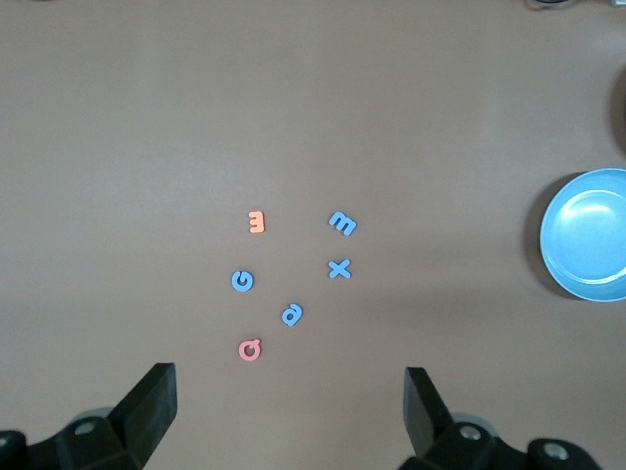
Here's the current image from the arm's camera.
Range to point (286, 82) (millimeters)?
590 millimeters
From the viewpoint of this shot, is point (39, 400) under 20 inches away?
No
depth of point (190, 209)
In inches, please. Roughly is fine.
24 inches
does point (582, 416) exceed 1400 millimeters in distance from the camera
No
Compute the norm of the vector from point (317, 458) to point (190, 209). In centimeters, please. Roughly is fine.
45 centimeters
